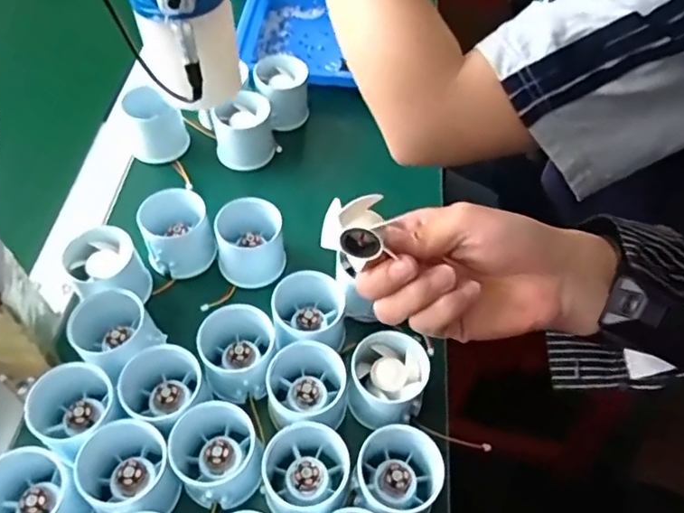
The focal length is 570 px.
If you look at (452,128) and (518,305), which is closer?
(518,305)

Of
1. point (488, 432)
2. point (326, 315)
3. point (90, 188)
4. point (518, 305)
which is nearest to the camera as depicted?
point (518, 305)

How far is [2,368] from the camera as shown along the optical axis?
1.322 ft

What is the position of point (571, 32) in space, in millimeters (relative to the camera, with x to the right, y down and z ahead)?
(147, -143, 365)

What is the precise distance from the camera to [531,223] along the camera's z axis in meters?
0.342

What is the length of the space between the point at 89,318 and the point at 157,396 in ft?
0.269

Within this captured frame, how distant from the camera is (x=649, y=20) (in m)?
0.354

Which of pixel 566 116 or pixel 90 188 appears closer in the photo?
pixel 566 116

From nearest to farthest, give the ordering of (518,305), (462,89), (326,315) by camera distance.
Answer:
(518,305), (462,89), (326,315)

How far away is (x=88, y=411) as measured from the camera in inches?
14.78

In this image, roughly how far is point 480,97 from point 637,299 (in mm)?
161

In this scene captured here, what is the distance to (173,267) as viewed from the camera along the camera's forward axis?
463 millimetres

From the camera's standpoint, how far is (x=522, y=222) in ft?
1.119

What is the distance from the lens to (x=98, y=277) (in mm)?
424

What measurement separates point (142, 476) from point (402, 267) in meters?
0.209

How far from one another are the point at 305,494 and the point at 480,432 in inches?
28.30

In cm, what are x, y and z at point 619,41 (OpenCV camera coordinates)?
(17.5, -13.6, 35.8)

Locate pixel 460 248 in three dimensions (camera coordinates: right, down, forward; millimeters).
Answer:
(69, -4, 334)

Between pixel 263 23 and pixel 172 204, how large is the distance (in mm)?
334

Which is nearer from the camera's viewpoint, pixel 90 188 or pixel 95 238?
pixel 95 238

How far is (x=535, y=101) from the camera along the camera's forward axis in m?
0.373

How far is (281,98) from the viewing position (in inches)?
21.78

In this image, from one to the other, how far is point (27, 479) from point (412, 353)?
264 millimetres
